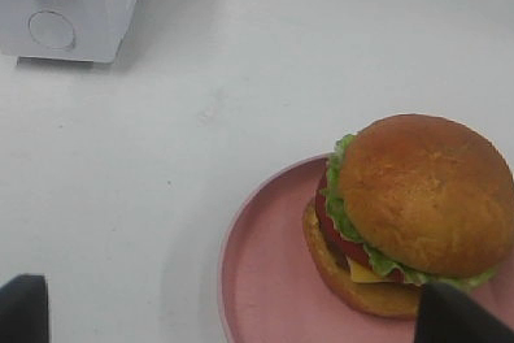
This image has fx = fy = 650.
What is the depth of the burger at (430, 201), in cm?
36.7
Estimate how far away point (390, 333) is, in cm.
37.8
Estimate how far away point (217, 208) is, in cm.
44.2
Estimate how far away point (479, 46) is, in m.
0.57
